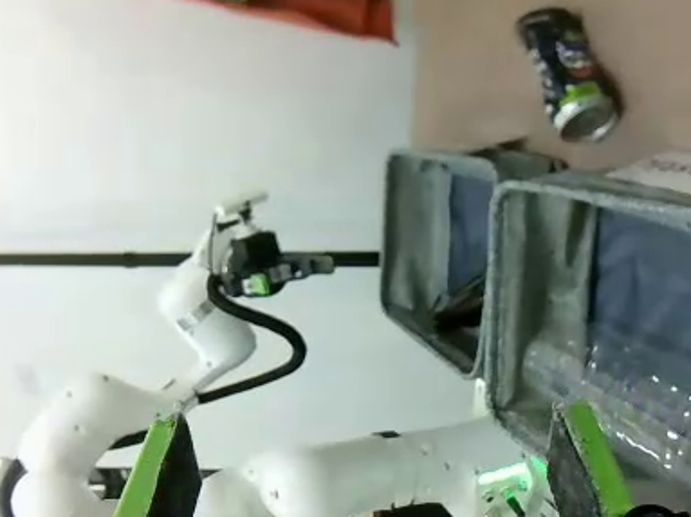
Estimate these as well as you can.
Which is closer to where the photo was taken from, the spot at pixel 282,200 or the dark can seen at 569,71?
The dark can seen at 569,71 is the nearer one.

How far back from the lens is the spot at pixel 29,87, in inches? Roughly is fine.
Its depth is about 43 in.

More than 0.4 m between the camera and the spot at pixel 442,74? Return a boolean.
true

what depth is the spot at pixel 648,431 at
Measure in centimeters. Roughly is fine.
Roughly 45 cm.

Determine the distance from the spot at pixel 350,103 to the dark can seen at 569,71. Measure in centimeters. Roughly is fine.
About 74 cm, straight-line.

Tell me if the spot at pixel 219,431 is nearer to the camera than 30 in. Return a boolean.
false

